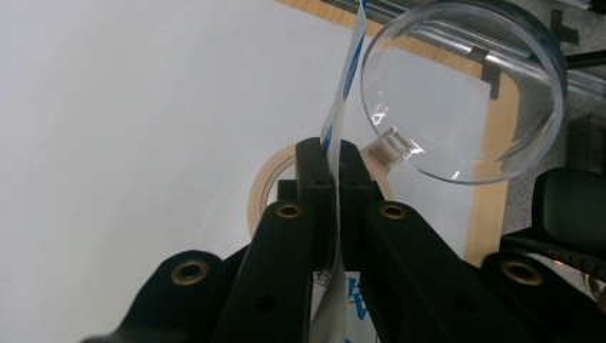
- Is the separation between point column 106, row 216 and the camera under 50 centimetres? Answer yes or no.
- yes
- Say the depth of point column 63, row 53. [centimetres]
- roughly 26.1 centimetres
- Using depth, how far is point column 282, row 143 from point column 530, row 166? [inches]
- roughly 7.3 inches
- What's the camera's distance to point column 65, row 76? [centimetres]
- roughly 25.6 centimetres
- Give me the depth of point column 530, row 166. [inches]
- roughly 4.6 inches
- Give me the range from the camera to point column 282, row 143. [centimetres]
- roughly 26.8 centimetres
